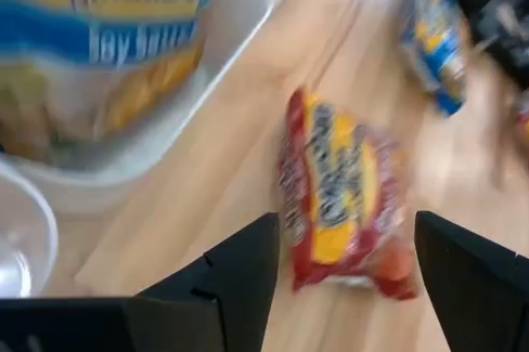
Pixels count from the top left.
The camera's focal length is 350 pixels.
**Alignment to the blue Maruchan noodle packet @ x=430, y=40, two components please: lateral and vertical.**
Right by 98 mm, up by 55 mm

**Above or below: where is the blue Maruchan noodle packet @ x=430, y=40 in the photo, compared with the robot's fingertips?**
Above

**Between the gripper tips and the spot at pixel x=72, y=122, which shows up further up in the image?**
The spot at pixel x=72, y=122

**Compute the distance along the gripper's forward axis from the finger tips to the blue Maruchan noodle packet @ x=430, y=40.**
252 mm

